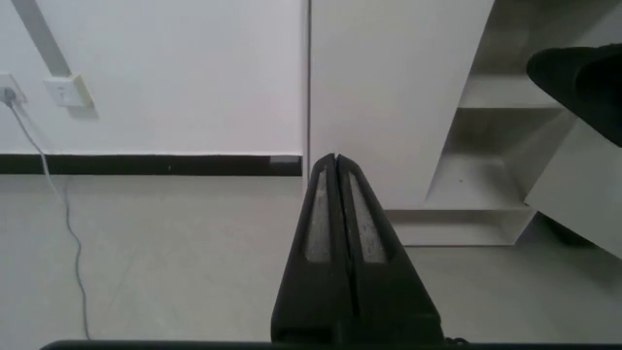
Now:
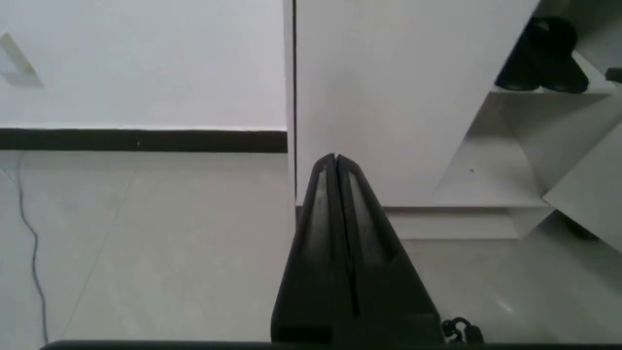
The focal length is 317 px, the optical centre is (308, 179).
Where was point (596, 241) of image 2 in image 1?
[582, 246]
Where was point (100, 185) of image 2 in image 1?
[136, 202]
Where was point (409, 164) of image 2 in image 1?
[402, 167]
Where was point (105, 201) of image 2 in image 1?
[140, 216]
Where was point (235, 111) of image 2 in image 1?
[255, 138]
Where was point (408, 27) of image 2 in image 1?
[391, 54]
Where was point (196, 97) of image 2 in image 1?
[223, 126]
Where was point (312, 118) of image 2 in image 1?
[322, 126]
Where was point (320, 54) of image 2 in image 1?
[328, 75]
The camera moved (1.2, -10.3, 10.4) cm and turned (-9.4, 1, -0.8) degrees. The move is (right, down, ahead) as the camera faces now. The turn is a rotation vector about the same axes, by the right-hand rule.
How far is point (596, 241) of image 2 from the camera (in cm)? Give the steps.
In image 1: (582, 246)
Lens distortion: small
Corrected for the turn = (582, 246) rotated by (9.4, -1, 0.8) degrees = (566, 196)
Parallax in y = 196 − 241 = -45 px
Pixels from centre = 196 − 179 = 17 px
Depth = (focal length × move down − pixels from centre × move ahead) / parallax = (317 × (-10.3) − 17 × 10.4) / (-45) = (-3265.1 − 176.8) / (-45) = -3441.9 / (-45) = 76.5 cm
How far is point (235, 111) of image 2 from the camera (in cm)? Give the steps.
In image 1: (255, 138)
Lens distortion: small
Corrected for the turn = (255, 138) rotated by (9.4, -1, 0.8) degrees = (248, 82)
Parallax in y = 82 − 111 = -29 px
Pixels from centre = 82 − 179 = -97 px
Depth = (focal length × move down − pixels from centre × move ahead) / parallax = (317 × (-10.3) − (-97) × 10.4) / (-29) = (-3265.1 − (-1008.8)) / (-29) = -2256.3 / (-29) = 77.8 cm
